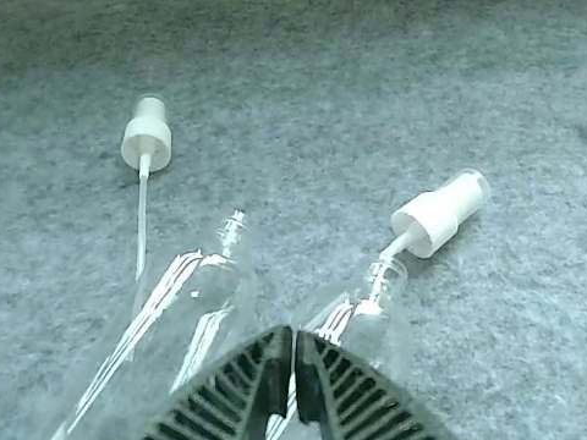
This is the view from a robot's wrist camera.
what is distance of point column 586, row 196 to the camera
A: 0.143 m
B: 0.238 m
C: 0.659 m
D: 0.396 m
B
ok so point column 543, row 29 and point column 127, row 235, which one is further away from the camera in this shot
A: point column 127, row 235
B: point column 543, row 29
B
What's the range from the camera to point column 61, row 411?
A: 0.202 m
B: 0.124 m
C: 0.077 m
A
